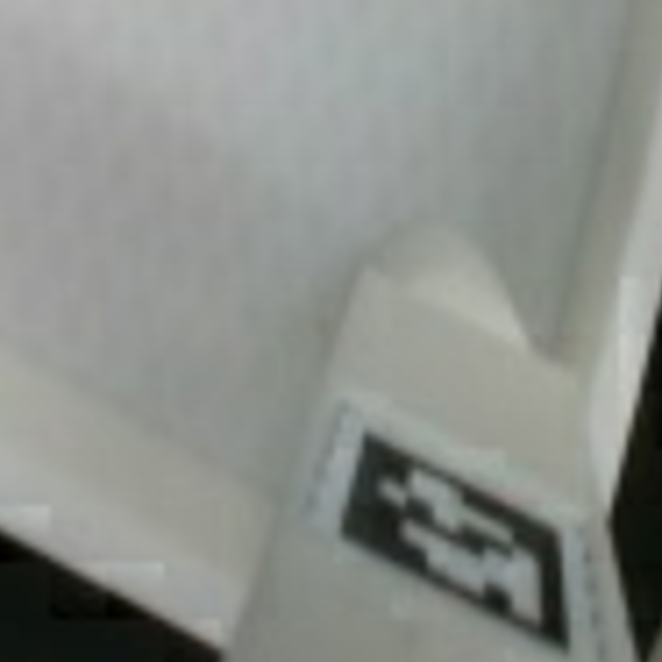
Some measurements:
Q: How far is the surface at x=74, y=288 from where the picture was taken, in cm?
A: Approximately 19.0 cm.
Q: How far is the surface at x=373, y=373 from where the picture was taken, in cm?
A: Approximately 12.4 cm.
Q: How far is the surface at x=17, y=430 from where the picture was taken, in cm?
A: Approximately 17.4 cm.
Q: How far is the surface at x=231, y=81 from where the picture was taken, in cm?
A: Approximately 18.5 cm.
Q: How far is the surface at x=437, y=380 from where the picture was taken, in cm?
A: Approximately 12.9 cm.
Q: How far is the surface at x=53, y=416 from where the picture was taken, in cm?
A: Approximately 18.1 cm.
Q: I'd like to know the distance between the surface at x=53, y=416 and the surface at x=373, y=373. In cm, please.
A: Approximately 7.5 cm.
